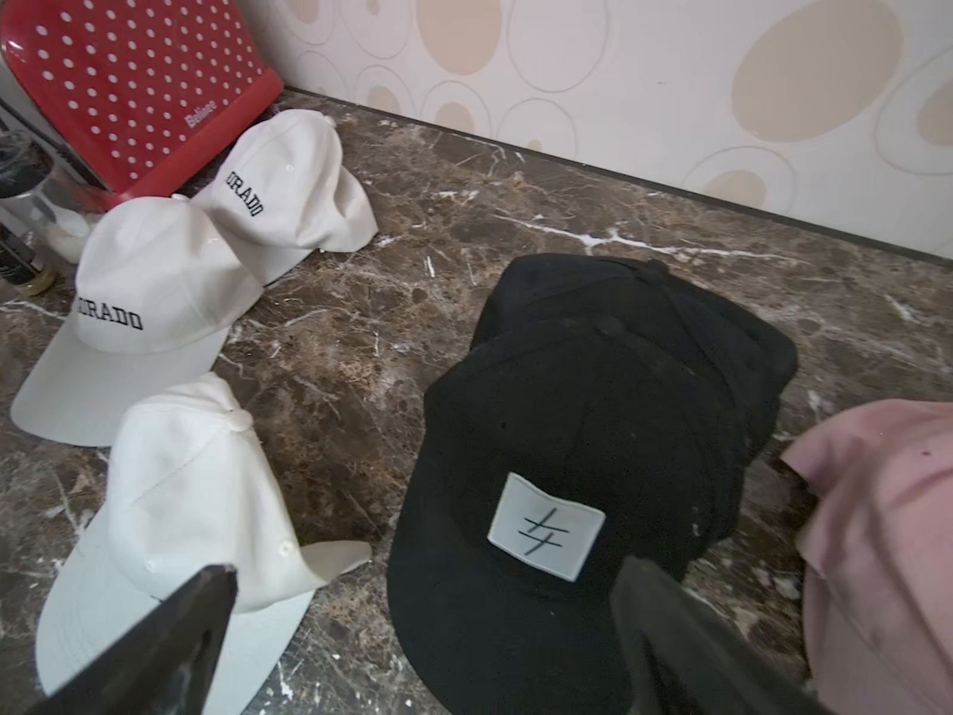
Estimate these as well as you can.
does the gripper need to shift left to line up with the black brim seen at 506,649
No.
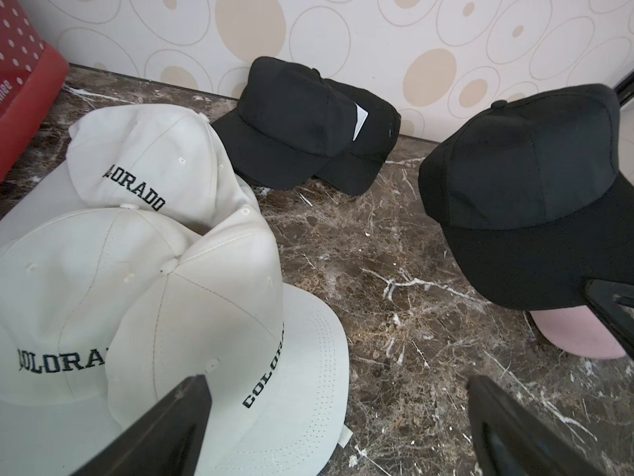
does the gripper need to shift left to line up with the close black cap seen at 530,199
No.
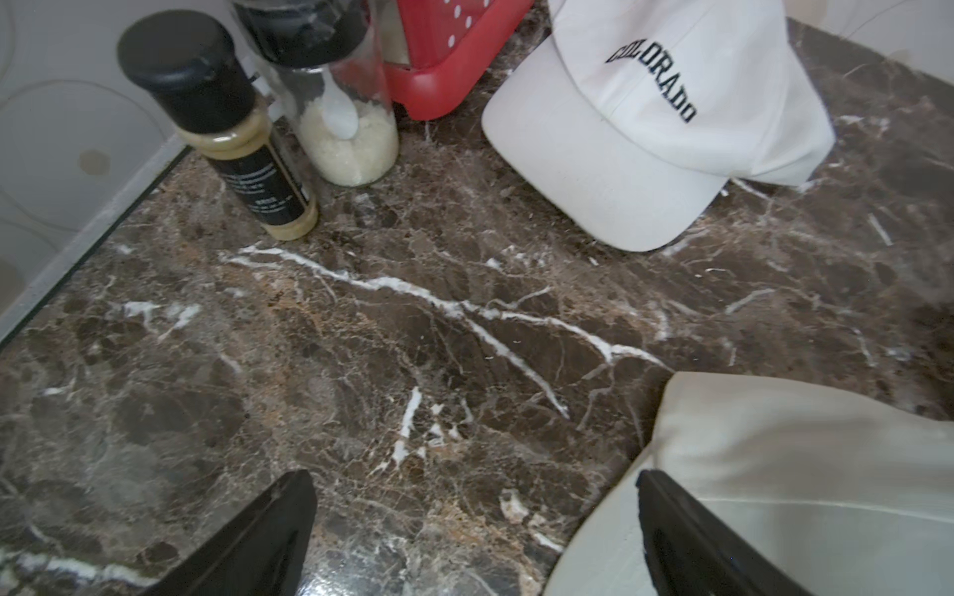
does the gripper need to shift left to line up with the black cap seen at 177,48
Yes.
